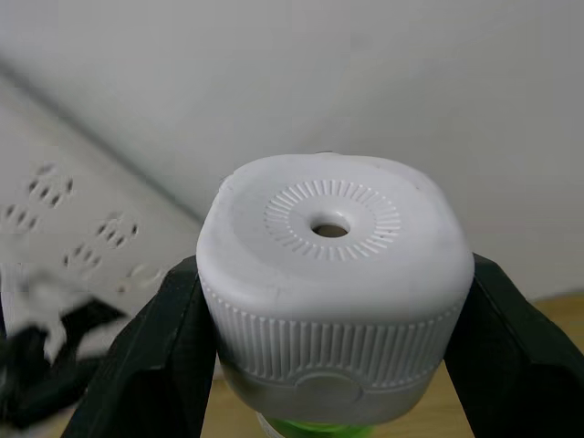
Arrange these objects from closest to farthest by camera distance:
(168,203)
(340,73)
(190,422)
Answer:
(190,422)
(340,73)
(168,203)

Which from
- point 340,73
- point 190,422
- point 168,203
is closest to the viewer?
point 190,422

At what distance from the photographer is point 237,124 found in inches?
8.00

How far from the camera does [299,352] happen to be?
0.064 meters

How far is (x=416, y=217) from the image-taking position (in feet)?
0.249

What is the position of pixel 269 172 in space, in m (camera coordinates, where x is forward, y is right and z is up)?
(0.092, -0.006, 0.013)

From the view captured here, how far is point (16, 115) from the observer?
182 millimetres

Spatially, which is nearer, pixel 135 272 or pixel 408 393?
pixel 408 393

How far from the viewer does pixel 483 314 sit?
0.067m

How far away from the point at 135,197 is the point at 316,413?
0.180 meters

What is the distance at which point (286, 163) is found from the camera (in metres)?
0.095

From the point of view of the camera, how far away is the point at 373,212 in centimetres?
8.1

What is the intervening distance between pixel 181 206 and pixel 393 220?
170mm

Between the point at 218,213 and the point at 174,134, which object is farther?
the point at 174,134

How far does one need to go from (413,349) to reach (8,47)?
230 mm

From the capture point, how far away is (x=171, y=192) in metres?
0.218

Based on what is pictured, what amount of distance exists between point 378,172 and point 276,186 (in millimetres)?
26

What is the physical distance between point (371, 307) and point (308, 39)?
14.9 centimetres

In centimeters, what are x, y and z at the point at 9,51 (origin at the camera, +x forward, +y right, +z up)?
(17.6, -14.2, 8.6)

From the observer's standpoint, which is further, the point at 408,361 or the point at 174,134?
the point at 174,134

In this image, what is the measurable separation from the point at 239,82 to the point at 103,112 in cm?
8.0

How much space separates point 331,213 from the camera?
8.4 centimetres

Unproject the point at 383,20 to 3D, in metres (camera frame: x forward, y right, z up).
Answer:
(0.159, 0.041, 0.091)
